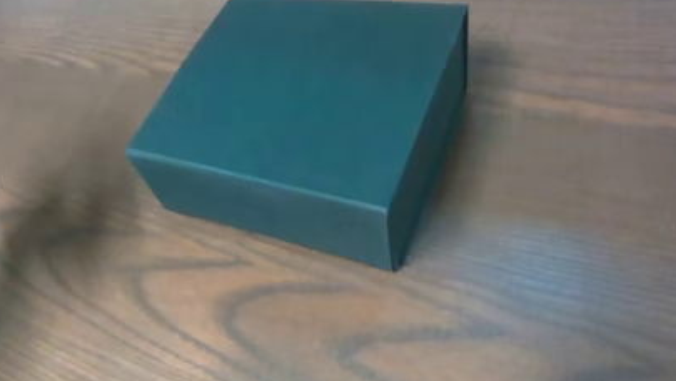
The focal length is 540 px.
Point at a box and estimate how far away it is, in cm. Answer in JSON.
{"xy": [291, 142], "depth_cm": 35.7}
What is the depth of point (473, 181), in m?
0.406
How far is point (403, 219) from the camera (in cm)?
35.9
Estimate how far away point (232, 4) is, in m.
0.452
